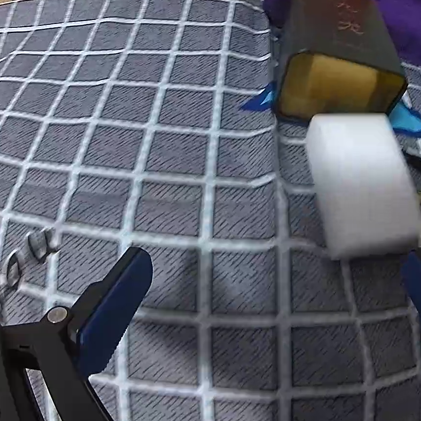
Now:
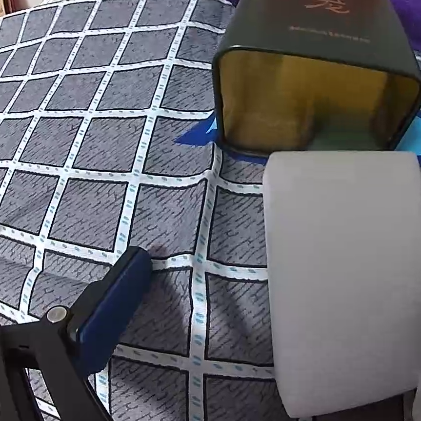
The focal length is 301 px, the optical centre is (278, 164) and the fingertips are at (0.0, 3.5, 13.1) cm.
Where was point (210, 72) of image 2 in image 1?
[254, 62]
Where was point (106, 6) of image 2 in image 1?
out of view
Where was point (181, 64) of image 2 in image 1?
[233, 54]
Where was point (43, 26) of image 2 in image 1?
[93, 10]
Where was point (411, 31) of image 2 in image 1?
[396, 43]
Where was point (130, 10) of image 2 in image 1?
[179, 6]
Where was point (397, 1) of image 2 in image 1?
[387, 17]
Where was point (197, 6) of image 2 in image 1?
[236, 10]
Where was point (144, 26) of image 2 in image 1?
[194, 21]
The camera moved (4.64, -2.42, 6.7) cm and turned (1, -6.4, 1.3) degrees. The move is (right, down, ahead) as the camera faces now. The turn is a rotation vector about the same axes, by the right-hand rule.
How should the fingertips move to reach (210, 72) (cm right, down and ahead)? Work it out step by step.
Same point in image 1: (254, 62)
Lens distortion: small
With the camera's turn undone = (254, 62) rotated by (-1, 6.4, -1.3) degrees = (285, 68)
Shift in x = 285 - 210 = 75 px
Pixels from centre = 285 - 278 = 7 px
Depth = (focal length * move right - pixels from centre * move ahead) / shift = (301 * 4.64 - 7 * 6.7) / 75 = (1396.64 - 46.9) / 75 = 1349.74 / 75 = 18.0 cm
Right of the camera ~ -4.3 cm
Down from the camera ~ -5.8 cm
Offset = (right, down, depth) - fingertips = (-4.3, -5.8, 18.0) - (0.0, 3.5, 13.1) = (-4.3, -9.3, 4.9) cm
Is that point where the fingertips would close? no
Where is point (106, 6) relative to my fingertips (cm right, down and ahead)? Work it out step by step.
Same point in image 1: out of view, so can't triangulate
Estimated depth ~ 19.2 cm
Right of the camera ~ -14.2 cm
Down from the camera ~ -13.1 cm
Offset = (right, down, depth) - fingertips = (-14.2, -13.1, 19.2) - (0.0, 3.5, 13.1) = (-14.2, -16.6, 6.1) cm
Is that point where the fingertips would close? no
